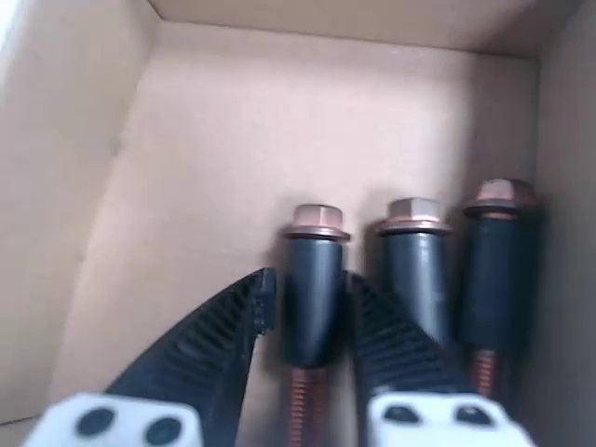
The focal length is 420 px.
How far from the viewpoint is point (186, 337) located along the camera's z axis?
0.334 ft

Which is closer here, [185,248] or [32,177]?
[32,177]

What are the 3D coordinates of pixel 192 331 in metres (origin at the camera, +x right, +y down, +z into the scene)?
(-0.028, 0.027, 0.104)

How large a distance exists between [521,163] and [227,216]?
10.4 cm

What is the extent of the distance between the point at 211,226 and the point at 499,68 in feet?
0.39

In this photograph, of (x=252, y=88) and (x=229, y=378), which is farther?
(x=252, y=88)

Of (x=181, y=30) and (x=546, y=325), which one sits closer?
(x=546, y=325)

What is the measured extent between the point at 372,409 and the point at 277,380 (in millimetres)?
68

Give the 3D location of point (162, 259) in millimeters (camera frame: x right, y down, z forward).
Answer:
(-52, 13, 150)

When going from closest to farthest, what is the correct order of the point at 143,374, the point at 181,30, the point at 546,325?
the point at 143,374, the point at 546,325, the point at 181,30

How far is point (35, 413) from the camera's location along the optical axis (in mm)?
142

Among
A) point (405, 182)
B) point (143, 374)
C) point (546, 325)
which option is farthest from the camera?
point (405, 182)

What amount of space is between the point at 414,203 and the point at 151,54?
4.70 inches

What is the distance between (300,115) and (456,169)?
6.0 centimetres

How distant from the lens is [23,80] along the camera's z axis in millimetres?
117

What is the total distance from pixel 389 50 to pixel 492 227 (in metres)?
0.08

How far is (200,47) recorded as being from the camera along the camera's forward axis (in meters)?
0.17

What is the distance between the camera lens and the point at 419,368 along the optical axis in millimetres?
90

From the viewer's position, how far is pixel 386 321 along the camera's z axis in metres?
0.11

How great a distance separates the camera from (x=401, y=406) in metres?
0.08

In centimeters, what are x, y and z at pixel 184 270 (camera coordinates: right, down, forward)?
(-4.3, 1.7, 14.9)

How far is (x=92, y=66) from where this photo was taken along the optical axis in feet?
0.46

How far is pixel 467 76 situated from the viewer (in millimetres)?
153
